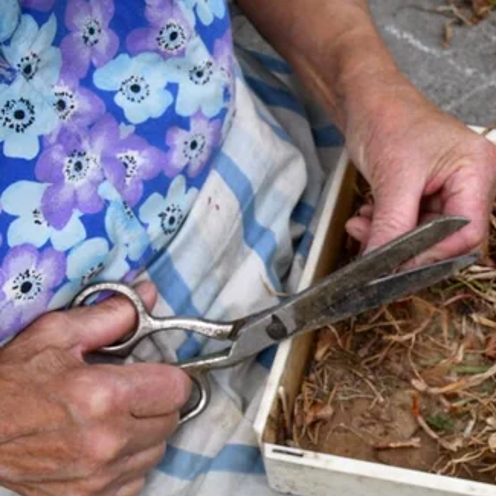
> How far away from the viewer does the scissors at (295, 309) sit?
About 94.2cm.
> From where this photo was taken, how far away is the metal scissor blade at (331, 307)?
About 95.1cm.
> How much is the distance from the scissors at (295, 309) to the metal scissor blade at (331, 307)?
About 2.2cm.
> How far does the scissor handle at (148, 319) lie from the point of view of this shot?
About 96.3cm.
